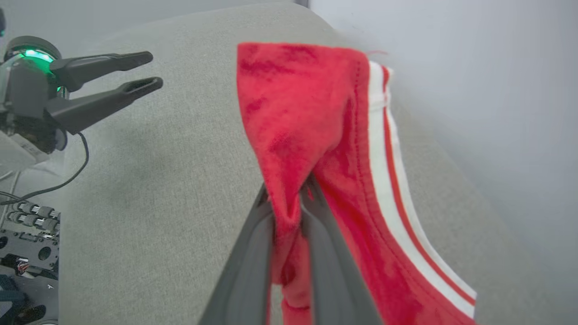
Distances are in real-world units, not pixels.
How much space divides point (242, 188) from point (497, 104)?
463 millimetres

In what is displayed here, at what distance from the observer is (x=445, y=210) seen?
0.255 meters

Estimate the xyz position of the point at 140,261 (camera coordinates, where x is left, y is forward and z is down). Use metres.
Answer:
(0.150, 0.220, 0.103)

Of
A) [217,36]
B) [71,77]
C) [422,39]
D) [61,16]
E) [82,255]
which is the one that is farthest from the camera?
[61,16]

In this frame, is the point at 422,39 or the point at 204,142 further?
the point at 422,39

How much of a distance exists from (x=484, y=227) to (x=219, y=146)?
0.338 metres

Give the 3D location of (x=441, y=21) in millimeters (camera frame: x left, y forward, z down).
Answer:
(-306, 418, -274)

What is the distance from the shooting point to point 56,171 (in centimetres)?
28.4

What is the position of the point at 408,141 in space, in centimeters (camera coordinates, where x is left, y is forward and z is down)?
(-17.2, 30.7, -2.7)

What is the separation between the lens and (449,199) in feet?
0.864

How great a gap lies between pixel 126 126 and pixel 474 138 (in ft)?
2.022

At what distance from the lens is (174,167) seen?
0.268 meters

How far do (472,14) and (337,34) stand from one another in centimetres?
23.8

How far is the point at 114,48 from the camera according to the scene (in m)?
0.400

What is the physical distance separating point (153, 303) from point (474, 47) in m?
0.604

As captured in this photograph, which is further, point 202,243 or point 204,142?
point 204,142

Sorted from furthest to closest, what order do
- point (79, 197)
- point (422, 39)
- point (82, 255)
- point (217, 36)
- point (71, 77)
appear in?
1. point (422, 39)
2. point (217, 36)
3. point (79, 197)
4. point (82, 255)
5. point (71, 77)

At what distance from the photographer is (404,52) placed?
1.714 ft

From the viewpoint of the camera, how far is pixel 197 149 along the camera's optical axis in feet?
0.917

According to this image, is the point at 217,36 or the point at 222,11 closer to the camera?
the point at 217,36

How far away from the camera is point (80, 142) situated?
0.985 feet

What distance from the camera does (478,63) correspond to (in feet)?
1.256

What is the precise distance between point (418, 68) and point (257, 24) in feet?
1.228
